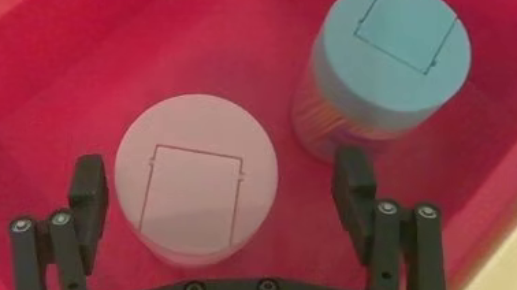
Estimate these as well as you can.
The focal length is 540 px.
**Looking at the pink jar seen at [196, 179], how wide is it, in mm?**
About 48 millimeters.

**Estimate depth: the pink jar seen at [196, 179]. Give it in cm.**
About 15.9 centimeters.

